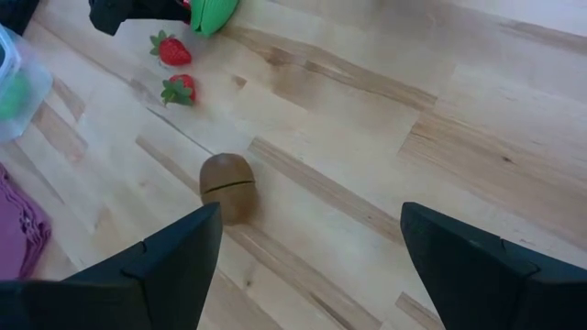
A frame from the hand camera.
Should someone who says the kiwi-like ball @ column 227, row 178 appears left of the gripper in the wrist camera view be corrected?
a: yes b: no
b
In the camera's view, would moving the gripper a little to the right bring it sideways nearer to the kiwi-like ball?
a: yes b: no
b
